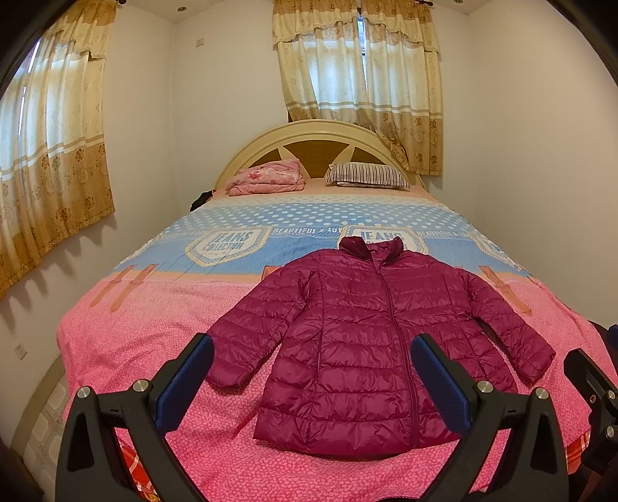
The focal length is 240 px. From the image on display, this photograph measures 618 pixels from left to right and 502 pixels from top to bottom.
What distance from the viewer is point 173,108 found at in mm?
1717

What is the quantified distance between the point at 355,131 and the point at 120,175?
1.956 meters

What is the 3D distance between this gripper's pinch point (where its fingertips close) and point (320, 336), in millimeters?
289

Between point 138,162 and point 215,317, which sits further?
point 138,162

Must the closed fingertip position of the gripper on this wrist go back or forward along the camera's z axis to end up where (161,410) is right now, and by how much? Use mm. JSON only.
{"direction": "back", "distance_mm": 75}

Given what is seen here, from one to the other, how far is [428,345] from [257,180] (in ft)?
5.552

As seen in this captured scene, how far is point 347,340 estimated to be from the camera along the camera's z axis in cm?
39.7

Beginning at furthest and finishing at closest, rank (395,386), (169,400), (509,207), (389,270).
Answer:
(509,207) > (389,270) > (395,386) > (169,400)

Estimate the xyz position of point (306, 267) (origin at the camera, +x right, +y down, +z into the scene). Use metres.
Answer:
(-0.014, 0.007, 0.598)

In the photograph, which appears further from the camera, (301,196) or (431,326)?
(301,196)

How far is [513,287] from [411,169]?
62.10 inches

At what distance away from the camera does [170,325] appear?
17.93 inches

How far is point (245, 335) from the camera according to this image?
1.386 ft

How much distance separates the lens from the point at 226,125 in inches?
71.41

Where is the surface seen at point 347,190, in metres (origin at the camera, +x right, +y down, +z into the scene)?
(0.244, -0.513, 1.572)

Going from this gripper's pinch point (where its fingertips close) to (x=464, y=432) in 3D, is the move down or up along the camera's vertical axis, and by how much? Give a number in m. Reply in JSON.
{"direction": "down", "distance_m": 0.018}

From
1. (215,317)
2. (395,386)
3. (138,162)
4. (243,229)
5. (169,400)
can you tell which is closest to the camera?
(169,400)

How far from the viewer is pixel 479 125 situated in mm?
1486

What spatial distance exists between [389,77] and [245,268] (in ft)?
6.596

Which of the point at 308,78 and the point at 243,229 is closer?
the point at 243,229

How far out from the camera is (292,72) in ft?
5.024

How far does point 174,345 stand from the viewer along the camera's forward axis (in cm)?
40.6

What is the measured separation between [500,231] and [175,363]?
2141mm

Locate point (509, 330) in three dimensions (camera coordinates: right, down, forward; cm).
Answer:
(42.0, 13.9, 35.9)

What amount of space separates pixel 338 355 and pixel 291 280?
23.1 cm

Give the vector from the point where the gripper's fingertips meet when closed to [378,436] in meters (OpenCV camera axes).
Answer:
(0.094, 0.205, 0.128)

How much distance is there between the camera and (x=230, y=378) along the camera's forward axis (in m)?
0.333
